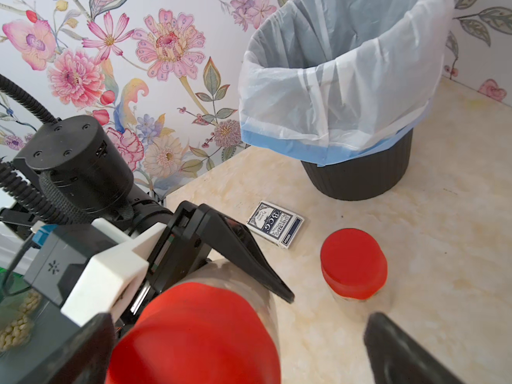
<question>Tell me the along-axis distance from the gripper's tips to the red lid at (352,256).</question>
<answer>16.4 centimetres</answer>
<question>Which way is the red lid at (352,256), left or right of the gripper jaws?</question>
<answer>right</answer>
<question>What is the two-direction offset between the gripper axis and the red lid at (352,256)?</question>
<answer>right: 12.4 centimetres and down: 10.8 centimetres</answer>
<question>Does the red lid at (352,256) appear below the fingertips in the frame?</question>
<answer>no</answer>
